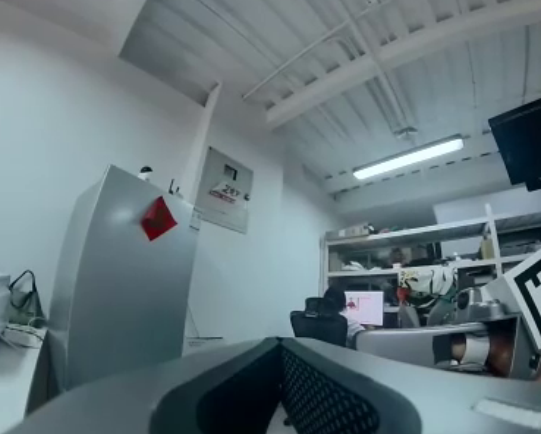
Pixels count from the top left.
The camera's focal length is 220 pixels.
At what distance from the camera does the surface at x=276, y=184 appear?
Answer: It's 2.18 m away.
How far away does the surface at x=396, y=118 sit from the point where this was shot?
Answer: It's about 2.08 m away.
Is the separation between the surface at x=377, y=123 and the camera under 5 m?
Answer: yes
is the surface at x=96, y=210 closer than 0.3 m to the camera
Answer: no
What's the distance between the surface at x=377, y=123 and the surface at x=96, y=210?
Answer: Roughly 2.58 m in a straight line.
